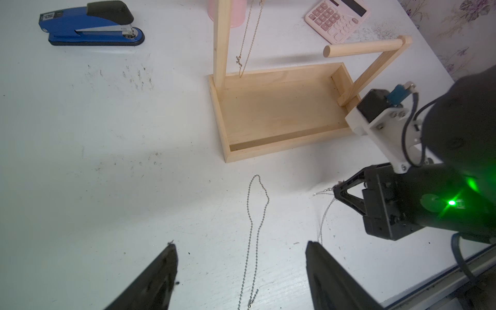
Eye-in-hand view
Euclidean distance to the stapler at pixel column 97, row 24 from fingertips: 0.424 m
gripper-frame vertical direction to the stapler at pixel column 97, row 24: up
